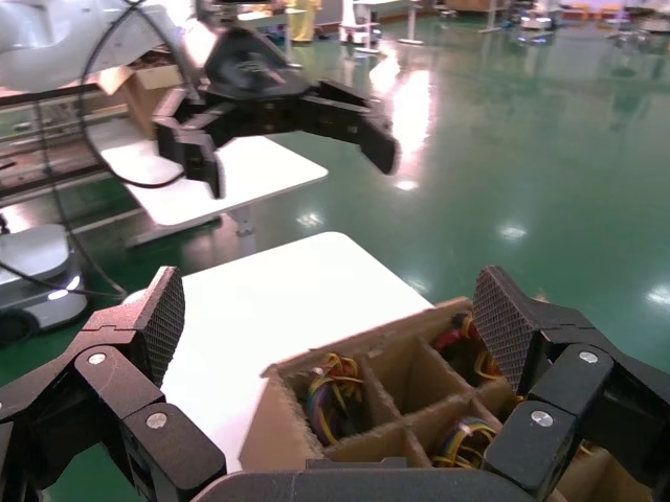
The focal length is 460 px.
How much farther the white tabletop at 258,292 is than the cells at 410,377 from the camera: 0.5m.
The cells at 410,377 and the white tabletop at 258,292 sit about 0.6m from each other.
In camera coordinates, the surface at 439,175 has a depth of 3.3m.
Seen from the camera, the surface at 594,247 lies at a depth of 2.5m.
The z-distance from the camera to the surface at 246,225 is 1.6m.
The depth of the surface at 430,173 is 3.3m.
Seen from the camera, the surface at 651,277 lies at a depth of 2.3m.
